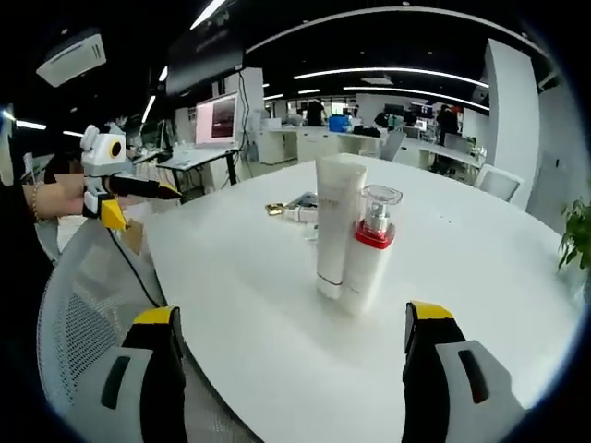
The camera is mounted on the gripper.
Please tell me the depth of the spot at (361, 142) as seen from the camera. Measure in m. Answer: About 2.67 m
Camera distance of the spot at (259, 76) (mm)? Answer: About 3915 mm
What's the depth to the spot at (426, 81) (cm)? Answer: About 359 cm
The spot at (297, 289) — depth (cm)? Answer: About 28 cm
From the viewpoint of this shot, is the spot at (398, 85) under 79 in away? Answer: No
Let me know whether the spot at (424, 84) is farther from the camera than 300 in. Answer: No
